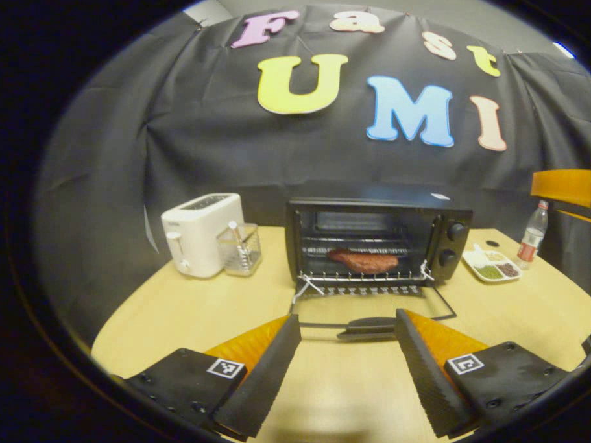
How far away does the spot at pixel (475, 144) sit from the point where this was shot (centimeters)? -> Approximately 56.8 cm
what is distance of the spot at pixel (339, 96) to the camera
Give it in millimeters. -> Approximately 626 mm
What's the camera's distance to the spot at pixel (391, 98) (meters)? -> Approximately 0.595 m
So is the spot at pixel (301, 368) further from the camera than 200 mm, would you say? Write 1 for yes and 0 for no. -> 1
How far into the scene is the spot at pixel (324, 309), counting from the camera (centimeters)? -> Approximately 36.9 cm
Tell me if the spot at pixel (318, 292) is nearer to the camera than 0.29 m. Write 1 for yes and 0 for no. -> 0
